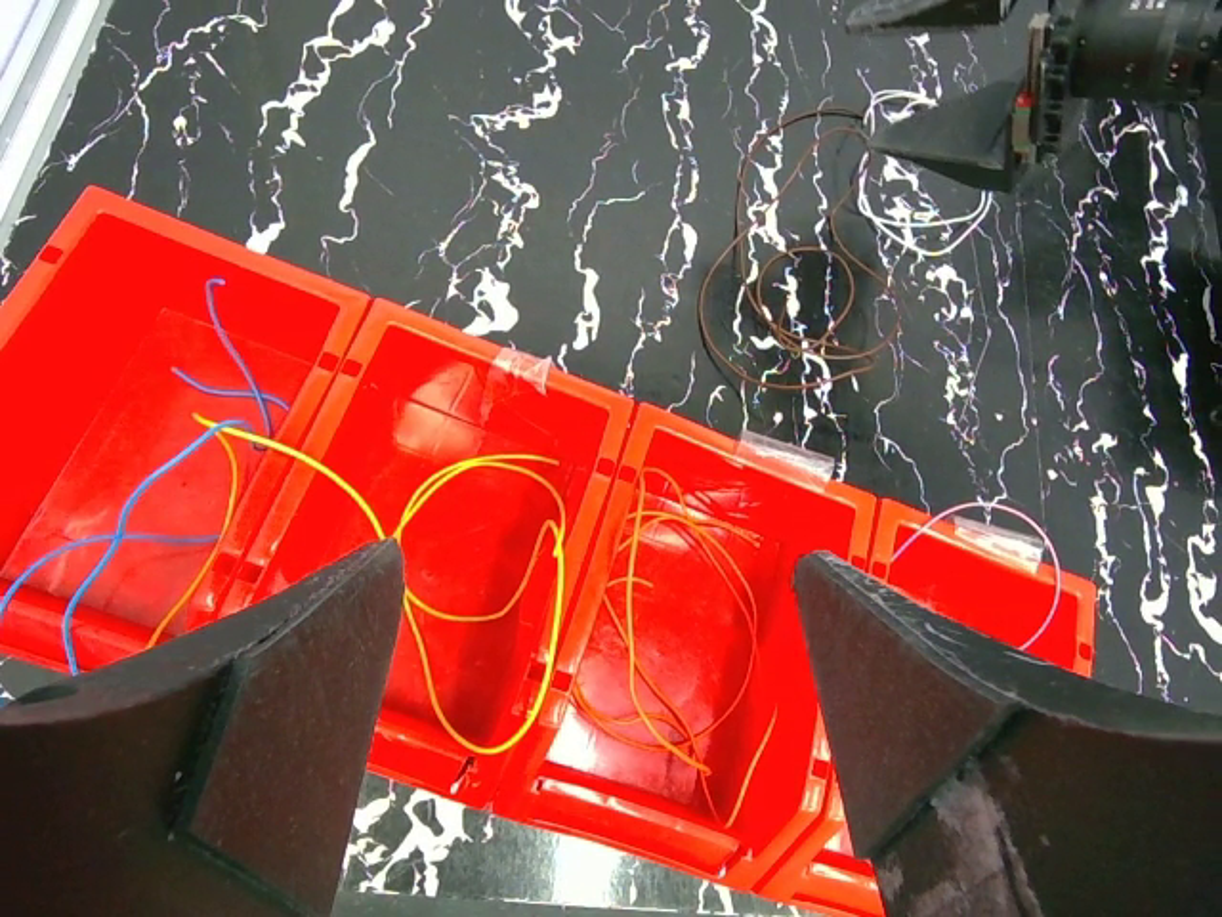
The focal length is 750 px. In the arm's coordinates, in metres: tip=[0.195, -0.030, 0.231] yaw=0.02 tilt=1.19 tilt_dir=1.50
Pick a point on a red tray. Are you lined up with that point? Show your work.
Red tray: pixel (587, 784)
Spot straight below the gripper: (502, 645)
Error right in the picture: about 0.037 m
Error up in the picture: about -0.059 m
Picture right, in the arm's axes = (cos(yaw), sin(yaw)) = (cos(0.02), sin(0.02)) = (1.000, 0.020)
Picture up, in the arm's axes = (-sin(yaw), cos(yaw)) = (-0.020, 1.000)
Move = error right * picture right + error up * picture up = 0.037 * (1.000, 0.020) + (-0.059) * (-0.020, 1.000) = (0.038, -0.058) m
New position = tip + move = (0.195, -0.030) + (0.038, -0.058) = (0.233, -0.088) m
Length of the move = sqrt(0.038^2 + (-0.058)^2) = 0.069 m
Lined up (within 0.02 m)? 0.069 >= 0.02, so no
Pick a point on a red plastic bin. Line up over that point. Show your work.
Red plastic bin: pixel (104, 314)
Spot straight below the gripper: (502, 645)
Error right in the picture: about -0.184 m
Error up in the picture: about 0.132 m
Picture right, in the arm's axes = (cos(yaw), sin(yaw)) = (cos(0.02), sin(0.02)) = (1.000, 0.020)
Picture up, in the arm's axes = (-sin(yaw), cos(yaw)) = (-0.020, 1.000)
Move = error right * picture right + error up * picture up = -0.184 * (1.000, 0.020) + 0.132 * (-0.020, 1.000) = (-0.187, 0.128) m
New position = tip + move = (0.195, -0.030) + (-0.187, 0.128) = (0.008, 0.098) m
Length of the move = sqrt((-0.187)^2 + 0.128^2) = 0.227 m
Lined up before the move (within 0.02 m)? 0.227 >= 0.02, so no
